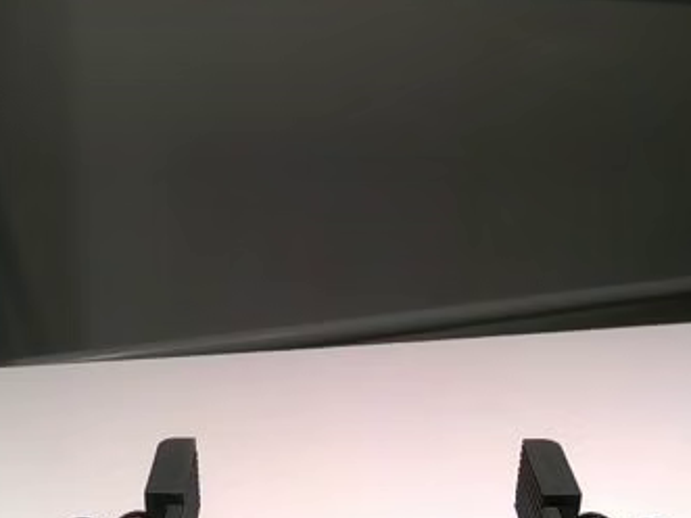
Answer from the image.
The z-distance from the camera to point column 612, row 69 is 105.4 cm.
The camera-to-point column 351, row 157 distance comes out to 93.2 cm.
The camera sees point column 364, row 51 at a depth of 89.5 cm.
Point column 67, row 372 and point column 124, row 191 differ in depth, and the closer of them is point column 67, row 372.
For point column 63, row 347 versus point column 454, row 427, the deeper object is point column 63, row 347.
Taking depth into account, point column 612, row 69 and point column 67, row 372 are 85.6 cm apart.
